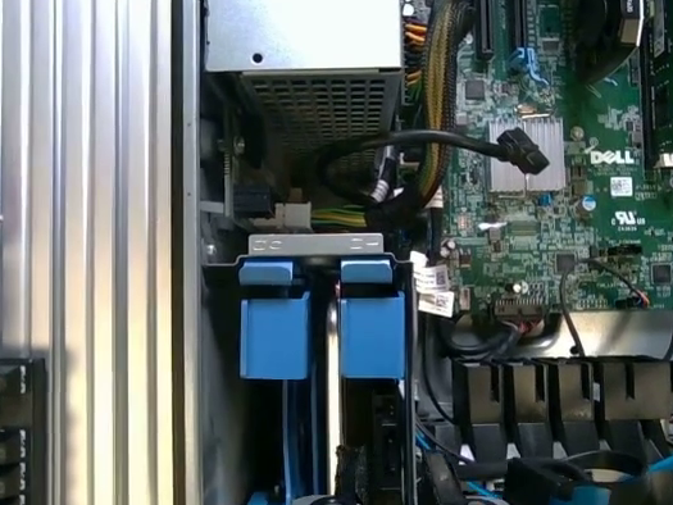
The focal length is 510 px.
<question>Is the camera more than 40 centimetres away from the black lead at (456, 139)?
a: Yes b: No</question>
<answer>b</answer>
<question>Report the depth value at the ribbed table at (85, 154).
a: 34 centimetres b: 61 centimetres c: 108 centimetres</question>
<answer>a</answer>
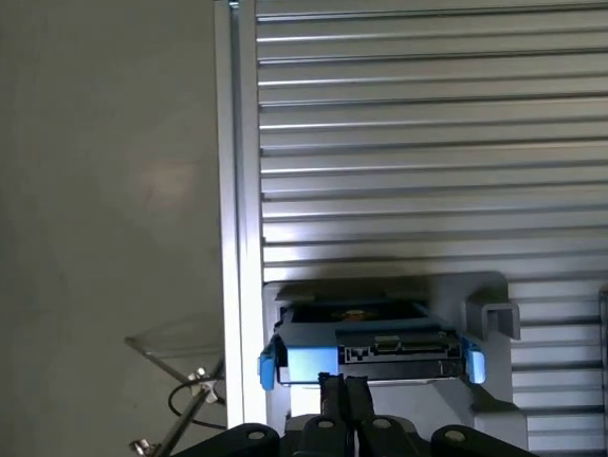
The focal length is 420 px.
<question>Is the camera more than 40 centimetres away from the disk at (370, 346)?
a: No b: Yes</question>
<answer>a</answer>
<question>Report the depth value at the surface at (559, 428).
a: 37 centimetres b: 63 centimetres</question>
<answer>a</answer>
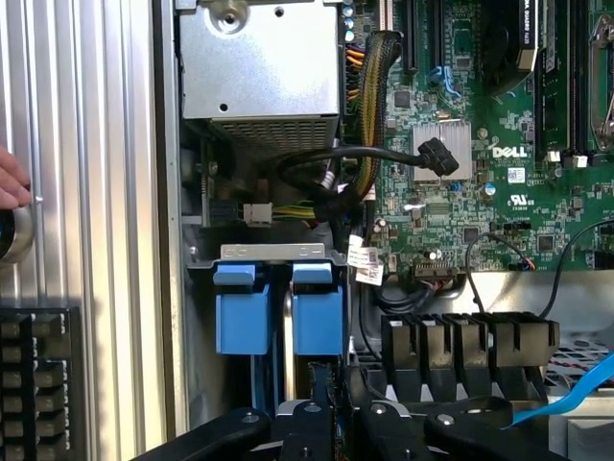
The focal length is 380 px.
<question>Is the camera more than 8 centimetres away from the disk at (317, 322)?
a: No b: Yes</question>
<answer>b</answer>
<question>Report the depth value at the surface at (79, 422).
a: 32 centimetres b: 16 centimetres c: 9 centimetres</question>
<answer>a</answer>
